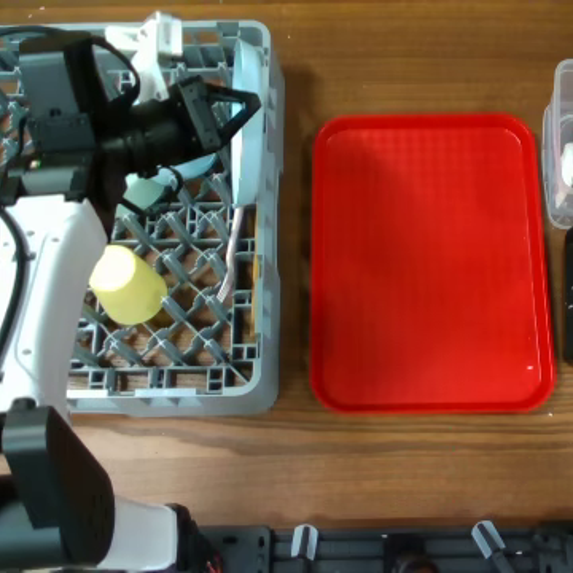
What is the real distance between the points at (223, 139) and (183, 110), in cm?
5.4
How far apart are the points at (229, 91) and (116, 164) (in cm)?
16.7
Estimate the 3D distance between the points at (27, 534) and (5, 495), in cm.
2.9
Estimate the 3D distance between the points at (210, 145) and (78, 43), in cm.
13.3
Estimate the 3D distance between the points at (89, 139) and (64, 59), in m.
0.063
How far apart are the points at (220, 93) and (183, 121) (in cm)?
6.0
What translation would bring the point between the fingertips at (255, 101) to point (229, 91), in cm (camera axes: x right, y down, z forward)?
-2.0, -0.2, -2.7
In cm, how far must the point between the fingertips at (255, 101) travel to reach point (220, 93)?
4.7
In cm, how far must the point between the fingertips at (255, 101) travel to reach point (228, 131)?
5.7
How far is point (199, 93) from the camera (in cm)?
64.6
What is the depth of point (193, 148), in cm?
66.2
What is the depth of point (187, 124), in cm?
65.2
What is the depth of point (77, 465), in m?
0.436
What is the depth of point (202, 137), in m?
0.645
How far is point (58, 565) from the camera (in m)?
0.446
